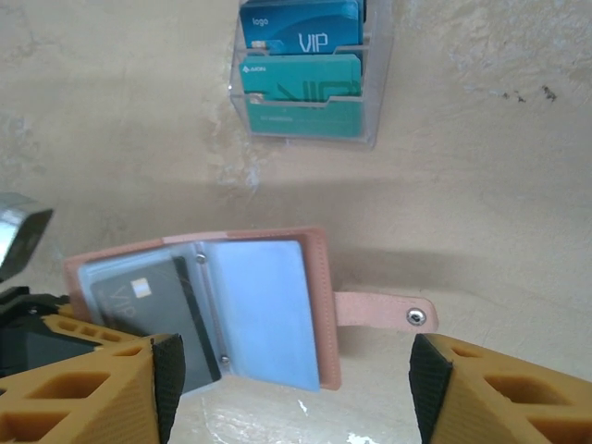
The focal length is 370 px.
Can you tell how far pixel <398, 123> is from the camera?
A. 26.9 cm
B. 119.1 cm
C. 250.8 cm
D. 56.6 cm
A
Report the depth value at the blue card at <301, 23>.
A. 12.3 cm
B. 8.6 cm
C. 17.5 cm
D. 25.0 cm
D
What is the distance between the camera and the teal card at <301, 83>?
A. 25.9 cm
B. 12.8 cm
A
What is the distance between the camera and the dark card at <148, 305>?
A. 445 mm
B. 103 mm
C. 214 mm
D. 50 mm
C
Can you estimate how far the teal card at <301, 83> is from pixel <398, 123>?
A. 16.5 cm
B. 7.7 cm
B
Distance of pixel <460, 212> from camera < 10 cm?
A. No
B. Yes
A
